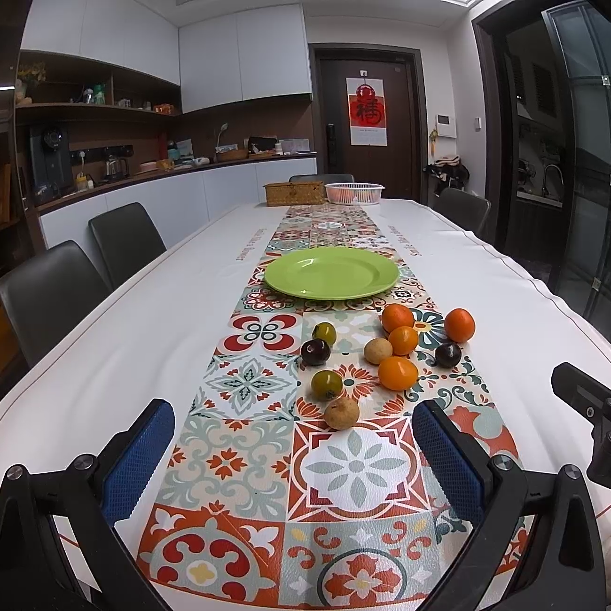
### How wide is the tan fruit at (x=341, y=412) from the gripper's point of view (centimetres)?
2.8 centimetres

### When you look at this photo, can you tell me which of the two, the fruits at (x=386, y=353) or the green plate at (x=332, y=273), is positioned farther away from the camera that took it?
The green plate

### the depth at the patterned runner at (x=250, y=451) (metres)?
0.208 metres

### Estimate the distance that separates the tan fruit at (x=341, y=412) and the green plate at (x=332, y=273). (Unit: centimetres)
30.9 centimetres

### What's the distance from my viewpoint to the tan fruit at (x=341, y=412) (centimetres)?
21.0 centimetres

